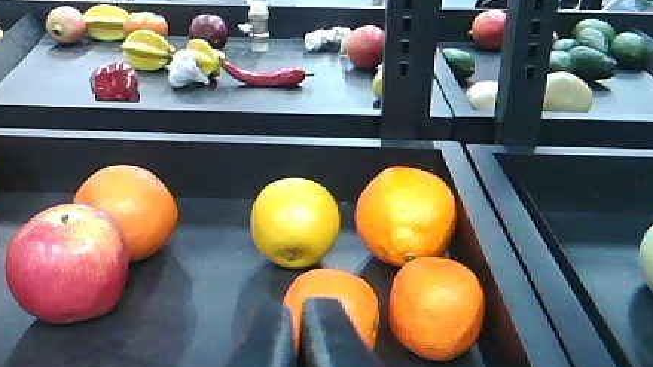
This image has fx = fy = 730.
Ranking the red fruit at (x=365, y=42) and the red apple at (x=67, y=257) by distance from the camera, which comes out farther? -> The red fruit
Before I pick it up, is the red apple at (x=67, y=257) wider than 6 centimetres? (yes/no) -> Yes
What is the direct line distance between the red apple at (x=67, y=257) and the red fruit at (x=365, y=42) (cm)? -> 87.7 centimetres
